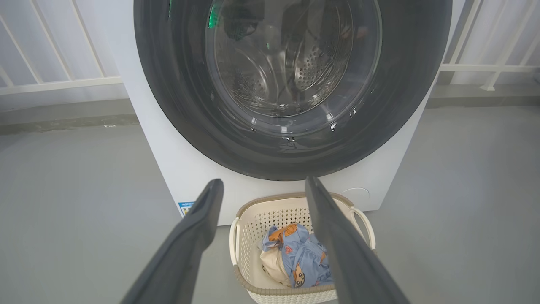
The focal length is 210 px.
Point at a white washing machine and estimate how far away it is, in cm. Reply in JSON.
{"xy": [278, 85], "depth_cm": 42.4}
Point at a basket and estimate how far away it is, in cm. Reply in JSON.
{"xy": [278, 210], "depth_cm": 54.4}
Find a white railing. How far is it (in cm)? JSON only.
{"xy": [454, 66], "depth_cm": 122.4}
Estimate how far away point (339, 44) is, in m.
0.385
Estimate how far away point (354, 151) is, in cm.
42.0
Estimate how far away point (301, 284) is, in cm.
42.6
